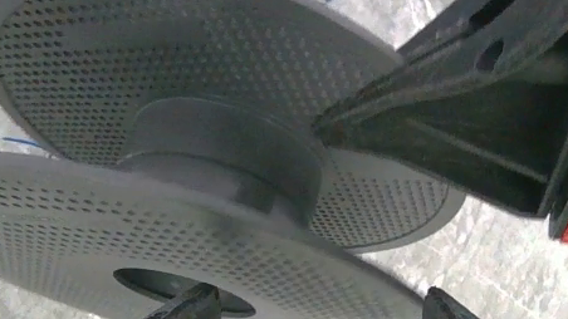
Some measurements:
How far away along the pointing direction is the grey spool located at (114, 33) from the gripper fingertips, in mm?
72 mm.
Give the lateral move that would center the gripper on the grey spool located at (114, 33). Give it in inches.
Left: 2.6 in.
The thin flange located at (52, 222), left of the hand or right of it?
Left.
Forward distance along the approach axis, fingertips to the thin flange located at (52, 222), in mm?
12 mm.
